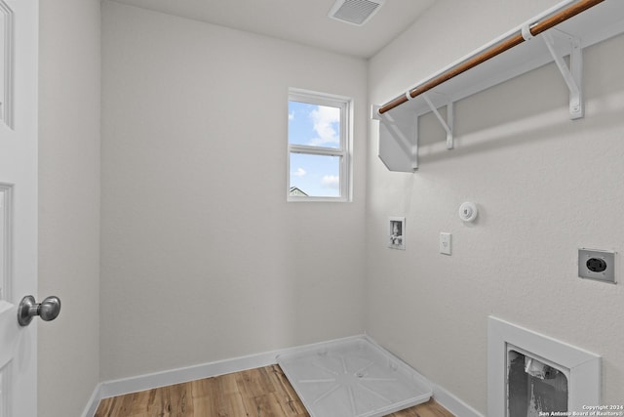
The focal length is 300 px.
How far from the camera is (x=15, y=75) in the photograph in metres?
0.69

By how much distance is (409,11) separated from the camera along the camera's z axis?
6.14 feet

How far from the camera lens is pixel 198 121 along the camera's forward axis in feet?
6.47

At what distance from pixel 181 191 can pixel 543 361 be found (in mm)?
2074

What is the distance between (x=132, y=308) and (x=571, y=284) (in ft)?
7.37

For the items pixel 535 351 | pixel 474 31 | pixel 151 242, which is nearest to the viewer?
pixel 535 351

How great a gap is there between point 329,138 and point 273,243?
38.1 inches

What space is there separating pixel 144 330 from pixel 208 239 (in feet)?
2.19

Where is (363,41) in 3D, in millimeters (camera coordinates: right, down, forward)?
(375, -1223, 2209)

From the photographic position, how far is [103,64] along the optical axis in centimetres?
178

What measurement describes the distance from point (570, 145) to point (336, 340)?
1.95m

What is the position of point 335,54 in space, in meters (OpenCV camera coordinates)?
(0.19, -1.21, 2.36)

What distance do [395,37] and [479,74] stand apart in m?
0.97

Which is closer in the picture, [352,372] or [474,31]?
[474,31]

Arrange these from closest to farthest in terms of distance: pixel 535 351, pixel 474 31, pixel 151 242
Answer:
1. pixel 535 351
2. pixel 474 31
3. pixel 151 242

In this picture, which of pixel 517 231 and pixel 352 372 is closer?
pixel 517 231

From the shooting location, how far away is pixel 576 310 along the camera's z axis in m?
1.15

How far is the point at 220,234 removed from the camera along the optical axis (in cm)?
204

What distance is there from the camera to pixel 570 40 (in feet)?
3.66

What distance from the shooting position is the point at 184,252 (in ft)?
6.42

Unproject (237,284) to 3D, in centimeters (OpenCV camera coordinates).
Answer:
(-52, 53, 209)

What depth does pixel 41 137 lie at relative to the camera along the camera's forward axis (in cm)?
109
